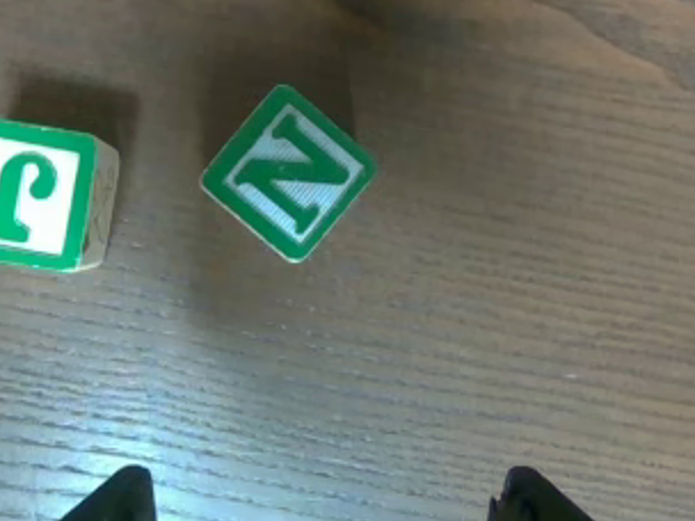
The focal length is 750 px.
(1) Depth of pixel (357, 12) from the viewer (inches)? A rough figure will do. Just the number.
Solution: 8
(2) the depth at pixel (104, 300) (inches)? A rough figure will do. Just the number.
Solution: 7
(3) Find the real distance, not the image one, between pixel (104, 300) and pixel (529, 199). [inches] A rough figure will do. Just the number.
Solution: 5
(4) What's the camera-distance offset of pixel (616, 140) beyond pixel (14, 222) (inches)? A rough figure will do. Just the number.
Solution: 2
(5) depth from camera for pixel (501, 115)
[inches] A rough figure will do. Just the number.
Solution: 8
(6) Would you say pixel (529, 199) lies more than 3 in from where the camera is?
Solution: Yes
